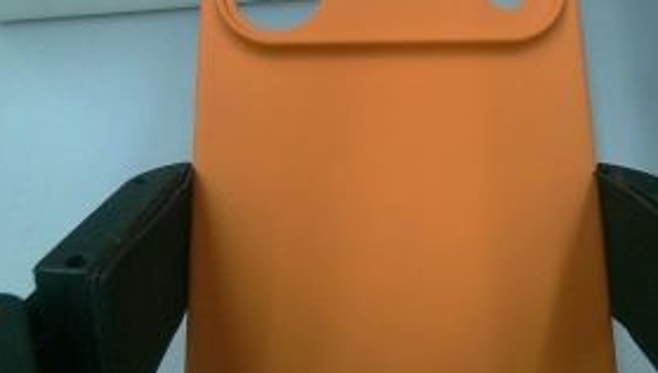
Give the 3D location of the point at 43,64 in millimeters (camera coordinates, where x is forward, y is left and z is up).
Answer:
(295, 166, 71)

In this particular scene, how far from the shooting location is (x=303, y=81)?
8.7 centimetres

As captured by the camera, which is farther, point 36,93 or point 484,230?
point 36,93

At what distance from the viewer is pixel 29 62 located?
0.983ft

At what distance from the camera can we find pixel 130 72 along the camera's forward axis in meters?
0.275

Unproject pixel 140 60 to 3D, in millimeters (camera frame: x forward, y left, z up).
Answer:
(278, 103, 69)

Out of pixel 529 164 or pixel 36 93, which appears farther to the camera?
pixel 36 93

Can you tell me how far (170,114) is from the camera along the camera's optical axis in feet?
0.837

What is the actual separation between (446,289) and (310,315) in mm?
22

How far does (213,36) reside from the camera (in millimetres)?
89

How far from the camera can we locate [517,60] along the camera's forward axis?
0.087m

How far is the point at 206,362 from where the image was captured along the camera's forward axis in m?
0.082

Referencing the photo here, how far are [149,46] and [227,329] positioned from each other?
0.780 ft

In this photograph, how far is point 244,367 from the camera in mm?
82

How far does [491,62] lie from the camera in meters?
0.087

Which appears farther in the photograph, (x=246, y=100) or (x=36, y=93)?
(x=36, y=93)

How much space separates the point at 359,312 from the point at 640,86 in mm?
181

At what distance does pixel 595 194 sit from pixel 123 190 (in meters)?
0.077

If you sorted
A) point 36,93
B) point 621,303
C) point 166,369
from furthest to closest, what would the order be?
point 36,93 → point 166,369 → point 621,303

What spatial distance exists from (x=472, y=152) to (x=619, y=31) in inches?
6.95

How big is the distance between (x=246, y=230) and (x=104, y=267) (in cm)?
2.7

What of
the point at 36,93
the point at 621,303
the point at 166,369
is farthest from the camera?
the point at 36,93

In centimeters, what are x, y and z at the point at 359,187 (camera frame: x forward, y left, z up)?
(8.5, -0.5, 0.0)
